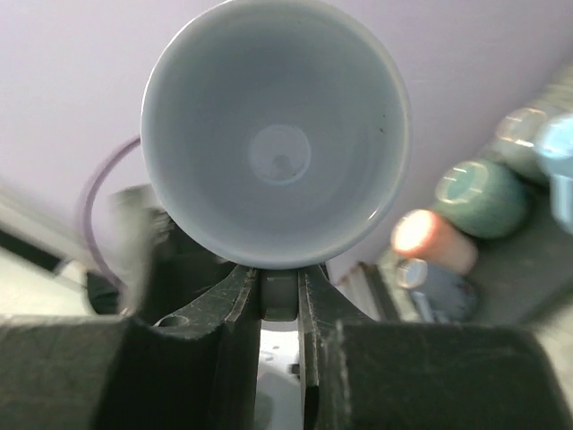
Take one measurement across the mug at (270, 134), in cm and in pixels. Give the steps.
Physical size ≈ 8.8 cm
Endpoints: (141, 134), (409, 134)
Size in the image = 409 - 141 = 268 px
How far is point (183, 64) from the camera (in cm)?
11.5
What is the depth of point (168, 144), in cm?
11.8
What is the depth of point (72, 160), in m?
0.667
